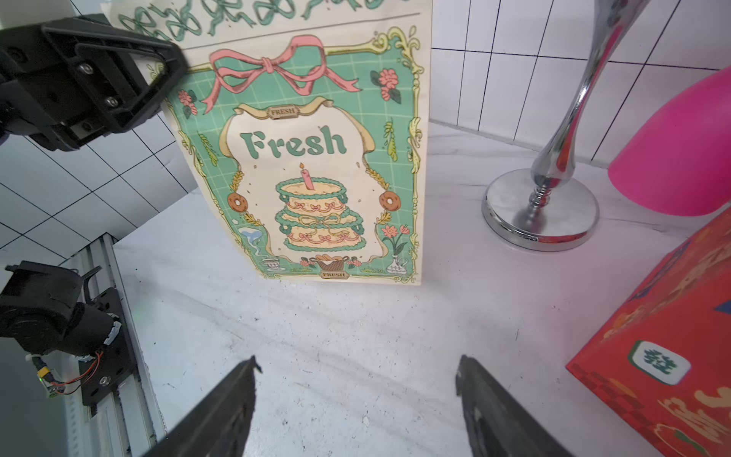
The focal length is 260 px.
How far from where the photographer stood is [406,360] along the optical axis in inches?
12.29

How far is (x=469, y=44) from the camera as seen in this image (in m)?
0.485

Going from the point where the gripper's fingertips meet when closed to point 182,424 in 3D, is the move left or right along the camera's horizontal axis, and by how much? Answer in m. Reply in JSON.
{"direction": "left", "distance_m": 0.044}

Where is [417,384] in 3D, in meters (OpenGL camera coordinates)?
(0.072, -0.168, -0.294)

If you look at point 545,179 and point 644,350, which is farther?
point 545,179

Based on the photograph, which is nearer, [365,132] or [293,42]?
[293,42]

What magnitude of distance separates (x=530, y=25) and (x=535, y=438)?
1.781ft

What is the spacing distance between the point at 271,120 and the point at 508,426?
8.61 inches

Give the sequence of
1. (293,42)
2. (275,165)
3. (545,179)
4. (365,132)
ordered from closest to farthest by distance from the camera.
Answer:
1. (293,42)
2. (365,132)
3. (275,165)
4. (545,179)

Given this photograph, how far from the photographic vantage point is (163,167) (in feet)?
2.086

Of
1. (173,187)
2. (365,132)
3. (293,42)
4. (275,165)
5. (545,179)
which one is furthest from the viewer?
(173,187)

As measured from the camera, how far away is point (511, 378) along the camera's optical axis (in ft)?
0.917

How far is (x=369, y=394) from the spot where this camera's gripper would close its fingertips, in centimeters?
24.2

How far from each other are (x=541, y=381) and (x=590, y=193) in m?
0.272

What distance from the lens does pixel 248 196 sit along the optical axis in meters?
0.261

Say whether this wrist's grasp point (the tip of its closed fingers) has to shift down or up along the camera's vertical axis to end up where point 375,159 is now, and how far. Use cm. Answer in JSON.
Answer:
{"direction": "up", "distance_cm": 10.5}

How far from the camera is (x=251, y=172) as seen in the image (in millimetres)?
242

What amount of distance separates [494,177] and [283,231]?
0.387 meters

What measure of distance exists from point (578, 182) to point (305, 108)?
16.93 inches

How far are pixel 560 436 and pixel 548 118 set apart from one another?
45.5 cm

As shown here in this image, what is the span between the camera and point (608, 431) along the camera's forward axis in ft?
0.782

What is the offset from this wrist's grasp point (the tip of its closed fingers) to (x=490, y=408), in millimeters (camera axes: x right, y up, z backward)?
(39, 1, 20)

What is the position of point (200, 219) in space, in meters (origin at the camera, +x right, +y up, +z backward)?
(-0.347, 0.018, -0.572)

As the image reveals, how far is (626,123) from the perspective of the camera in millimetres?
387

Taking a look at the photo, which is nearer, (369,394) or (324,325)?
(369,394)

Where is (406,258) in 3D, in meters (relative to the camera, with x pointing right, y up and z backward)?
(0.058, -0.031, -0.290)

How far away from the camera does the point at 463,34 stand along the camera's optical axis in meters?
0.481
